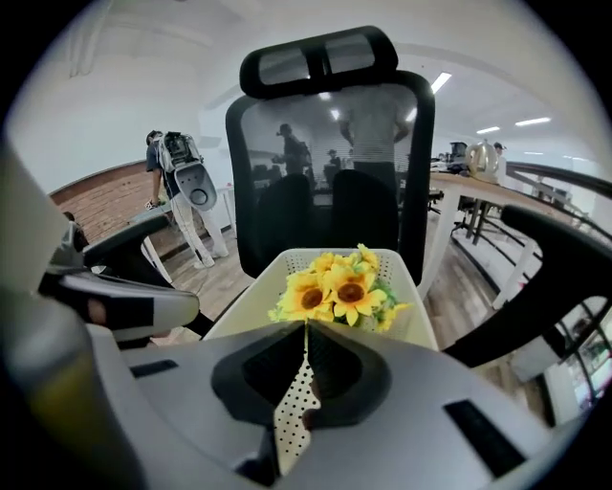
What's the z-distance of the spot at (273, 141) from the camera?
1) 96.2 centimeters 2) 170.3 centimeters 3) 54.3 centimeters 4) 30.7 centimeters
4
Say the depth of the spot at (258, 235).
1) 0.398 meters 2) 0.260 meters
1
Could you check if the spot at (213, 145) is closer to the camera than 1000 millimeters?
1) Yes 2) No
2
